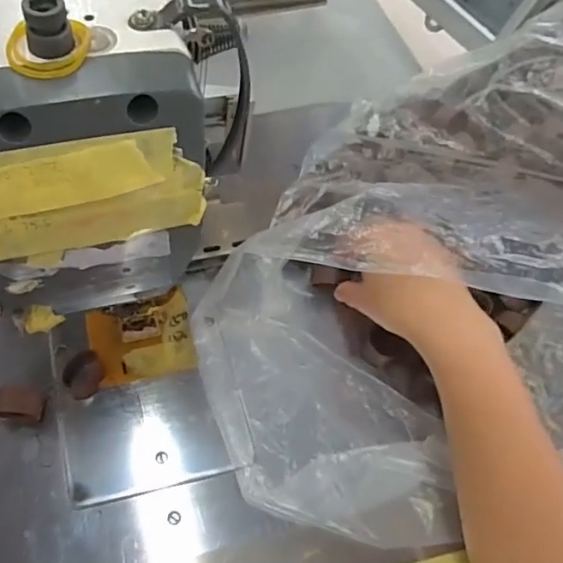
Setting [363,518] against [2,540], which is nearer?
[2,540]

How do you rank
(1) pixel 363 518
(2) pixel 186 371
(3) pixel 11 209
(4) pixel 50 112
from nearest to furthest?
(4) pixel 50 112
(3) pixel 11 209
(1) pixel 363 518
(2) pixel 186 371

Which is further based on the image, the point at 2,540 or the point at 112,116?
the point at 2,540

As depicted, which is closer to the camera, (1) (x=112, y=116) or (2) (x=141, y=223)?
(1) (x=112, y=116)

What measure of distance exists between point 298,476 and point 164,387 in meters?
0.11

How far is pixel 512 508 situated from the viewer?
1.109 ft

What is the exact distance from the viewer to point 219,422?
400 millimetres

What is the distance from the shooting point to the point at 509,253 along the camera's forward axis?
1.191ft

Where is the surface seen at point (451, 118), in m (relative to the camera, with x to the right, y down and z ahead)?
(0.152, -0.149, 0.529)

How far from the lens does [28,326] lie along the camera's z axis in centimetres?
33.0

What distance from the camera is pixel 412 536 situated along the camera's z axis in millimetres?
380

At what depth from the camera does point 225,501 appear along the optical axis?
1.222ft

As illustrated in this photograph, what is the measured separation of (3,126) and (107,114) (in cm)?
3.8

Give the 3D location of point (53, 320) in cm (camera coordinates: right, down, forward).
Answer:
(-14.5, 2.5, 33.9)

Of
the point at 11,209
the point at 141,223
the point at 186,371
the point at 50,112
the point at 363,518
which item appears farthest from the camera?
the point at 186,371

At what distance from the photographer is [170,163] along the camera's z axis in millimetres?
229

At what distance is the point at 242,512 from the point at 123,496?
80 millimetres

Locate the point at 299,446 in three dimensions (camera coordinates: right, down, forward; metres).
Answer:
(0.011, 0.116, 0.400)

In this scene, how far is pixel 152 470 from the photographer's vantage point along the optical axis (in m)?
0.38

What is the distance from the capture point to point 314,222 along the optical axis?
1.208ft

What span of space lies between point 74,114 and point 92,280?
10.3cm

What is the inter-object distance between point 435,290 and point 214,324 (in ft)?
0.56

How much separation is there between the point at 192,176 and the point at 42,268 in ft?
0.28
